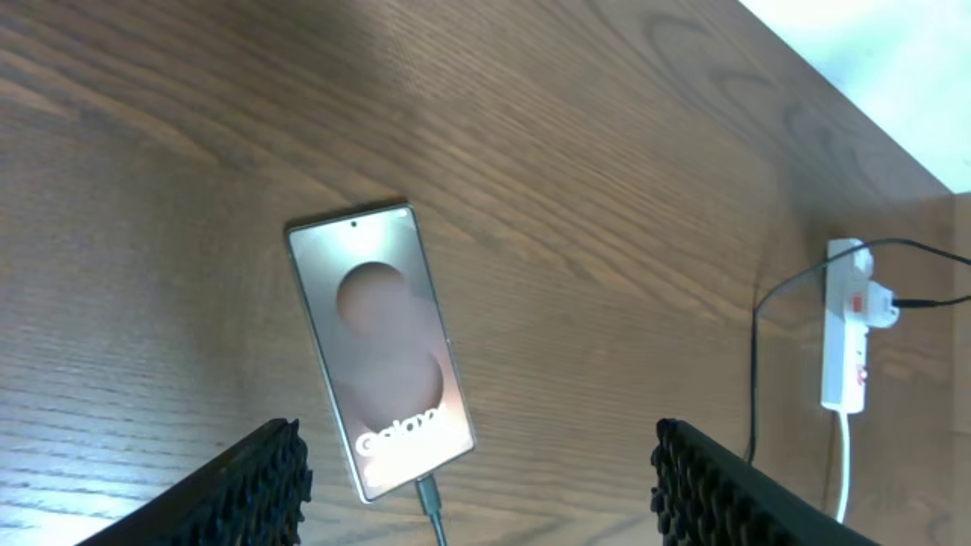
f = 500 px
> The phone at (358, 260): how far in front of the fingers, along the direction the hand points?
18.8cm.
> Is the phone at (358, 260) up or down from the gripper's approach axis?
Down.
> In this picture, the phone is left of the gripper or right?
Left.
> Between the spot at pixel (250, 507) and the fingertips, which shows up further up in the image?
The fingertips.
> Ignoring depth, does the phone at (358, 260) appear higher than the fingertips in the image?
Yes.
